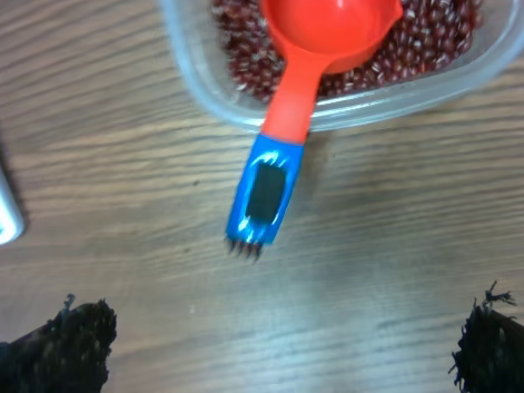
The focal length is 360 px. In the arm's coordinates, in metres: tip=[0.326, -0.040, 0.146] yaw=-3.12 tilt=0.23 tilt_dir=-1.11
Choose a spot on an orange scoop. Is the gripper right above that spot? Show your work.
Orange scoop: pixel (328, 26)
Going straight down, the gripper lands at: (316, 193)
Offset right in the picture ≈ 0.006 m
Offset up in the picture ≈ 0.099 m
Picture right, in the arm's axes = (cos(yaw), sin(yaw)) = (cos(-3.12), sin(-3.12)) = (-1.000, -0.022)
Picture up, in the arm's axes = (-sin(yaw), cos(yaw)) = (0.022, -1.000)
Move = offset right × picture right + offset up × picture up = 0.006 × (-1.000, -0.022) + 0.099 × (0.022, -1.000) = (-0.004, -0.099) m
New position = tip + move = (0.326, -0.040) + (-0.004, -0.099) = (0.322, -0.139) m
Distance to move = √((-0.004)² + (-0.099)²) = 0.099 m
Lined up (within 0.02 m)? 0.099 ≥ 0.02, so no
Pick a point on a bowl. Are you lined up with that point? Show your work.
Bowl: pixel (513, 9)
Going straight down, the gripper lands at: (316, 193)
Offset right in the picture ≈ 0.084 m
Offset up in the picture ≈ 0.097 m
Picture right, in the arm's axes = (cos(yaw), sin(yaw)) = (cos(-3.12), sin(-3.12)) = (-1.000, -0.022)
Picture up, in the arm's axes = (-sin(yaw), cos(yaw)) = (0.022, -1.000)
Move = offset right × picture right + offset up × picture up = 0.084 × (-1.000, -0.022) + 0.097 × (0.022, -1.000) = (-0.082, -0.099) m
New position = tip + move = (0.326, -0.040) + (-0.082, -0.099) = (0.244, -0.139) m
Distance to move = √((-0.082)² + (-0.099)²) = 0.129 m
Lined up (within 0.02 m)? 0.129 ≥ 0.02, so no
